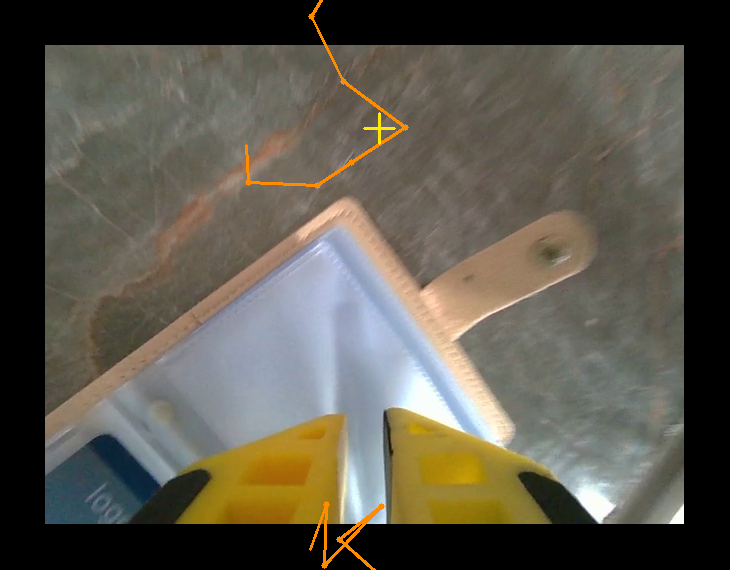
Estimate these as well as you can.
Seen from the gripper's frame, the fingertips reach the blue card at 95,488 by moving 5.9 cm to the left, 0.5 cm down and 1.3 cm back.
